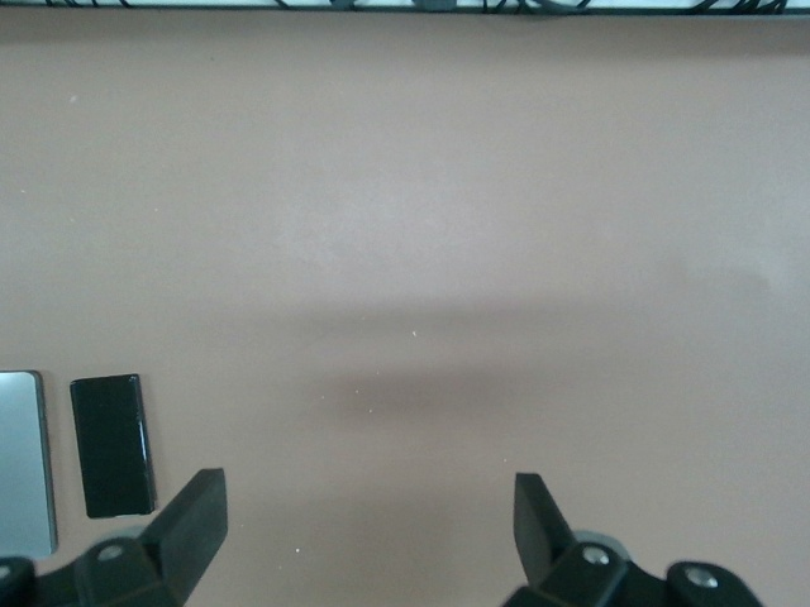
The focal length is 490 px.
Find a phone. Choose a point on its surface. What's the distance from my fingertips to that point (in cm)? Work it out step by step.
Where the fingertips would meet: at (375, 483), depth ≈ 16.4 cm
Phone: at (108, 404), depth ≈ 53.3 cm
Ahead = object depth - fingertip depth = 53.3 - 16.4 = 36.9 cm
Right of the fingertips ≈ -31.8 cm
Down from the fingertips ≈ 4.9 cm
Total distance = √(ahead² + right² + down²) = √(36.9² + (-31.8)² + 4.9²) = 49.0 cm
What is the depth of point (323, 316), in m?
0.536
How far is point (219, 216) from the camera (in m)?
0.524
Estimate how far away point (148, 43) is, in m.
0.508
